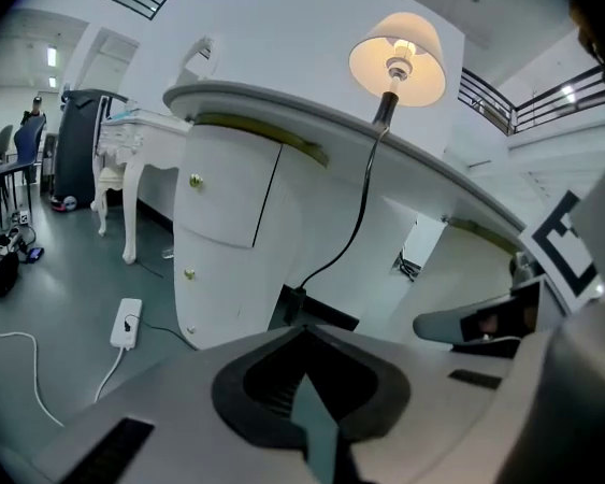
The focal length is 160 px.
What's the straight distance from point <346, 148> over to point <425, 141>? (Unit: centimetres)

54.2 centimetres

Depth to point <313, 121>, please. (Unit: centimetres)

Approximately 20.1 centimetres.

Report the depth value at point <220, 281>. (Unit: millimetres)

Roughly 361 millimetres.

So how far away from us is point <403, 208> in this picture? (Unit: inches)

Its depth is about 26.1 inches.

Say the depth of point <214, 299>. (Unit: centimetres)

The camera is 37.9 centimetres from point <214, 299>.

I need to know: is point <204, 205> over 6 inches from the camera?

yes

